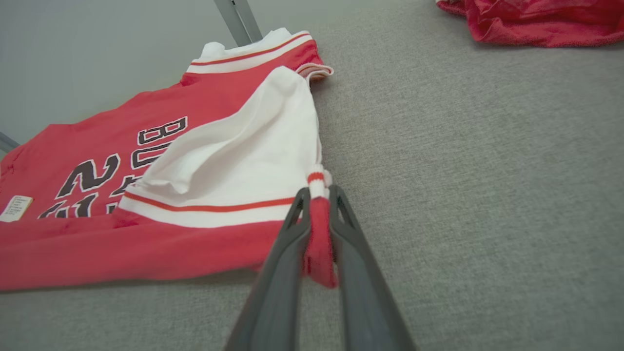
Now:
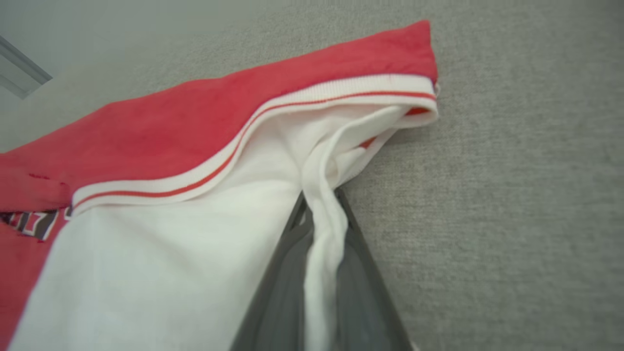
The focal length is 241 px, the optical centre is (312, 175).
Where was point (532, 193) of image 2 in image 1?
[370, 117]
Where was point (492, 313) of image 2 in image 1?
[354, 162]
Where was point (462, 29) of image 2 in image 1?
[344, 56]
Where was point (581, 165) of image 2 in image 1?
[391, 102]
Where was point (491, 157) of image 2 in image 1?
[354, 107]
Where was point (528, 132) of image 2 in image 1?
[370, 94]
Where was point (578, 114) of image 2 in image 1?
[392, 83]
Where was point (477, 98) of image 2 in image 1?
[349, 85]
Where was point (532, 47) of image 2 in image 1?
[376, 59]
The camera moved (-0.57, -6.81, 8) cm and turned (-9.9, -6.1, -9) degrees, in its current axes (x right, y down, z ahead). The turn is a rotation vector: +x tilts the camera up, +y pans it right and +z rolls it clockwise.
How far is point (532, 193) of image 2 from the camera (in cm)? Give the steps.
Match in image 1: (370, 117)
Lens distortion: small
Corrected for the turn = (370, 117) rotated by (9.9, 6.1, 9) degrees = (415, 81)
Parallax in x = 415 - 532 = -117 px
Pixels from centre = 415 - 312 = 103 px
Depth = (focal length * move right - pixels from centre * move ahead) / parallax = (241 * (-0.57) - 103 * 8) / (-117) = (-137.37 - 824) / (-117) = -961.37 / (-117) = 8.2 cm
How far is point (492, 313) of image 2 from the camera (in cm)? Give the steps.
Match in image 1: (354, 162)
Lens distortion: small
Corrected for the turn = (354, 162) rotated by (9.9, 6.1, 9) degrees = (387, 128)
Parallax in y = 128 - 313 = -185 px
Pixels from centre = 128 - 175 = -47 px
Depth = (focal length * move down - pixels from centre * move ahead) / parallax = (241 * (-6.81) - (-47) * 8) / (-185) = (-1641.21 - (-376)) / (-185) = -1265.21 / (-185) = 6.8 cm
